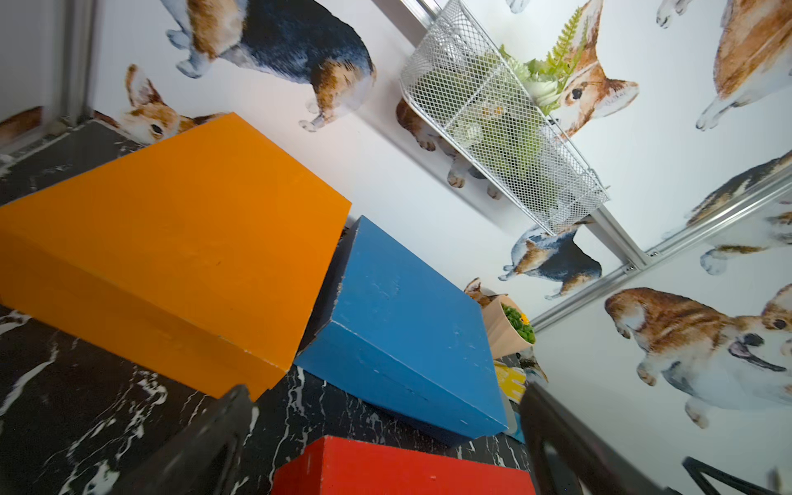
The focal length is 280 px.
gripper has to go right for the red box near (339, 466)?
No.
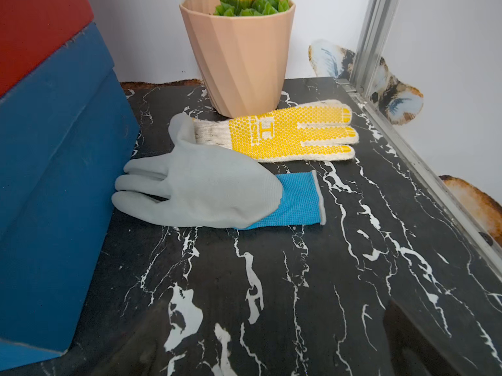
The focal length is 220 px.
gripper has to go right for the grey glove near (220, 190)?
No.
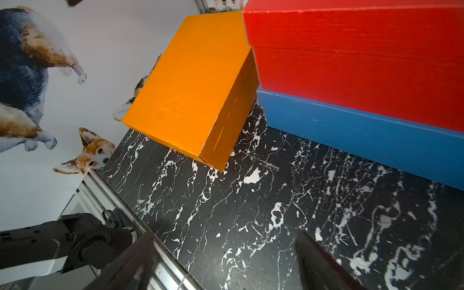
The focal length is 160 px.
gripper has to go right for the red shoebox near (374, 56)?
Yes.
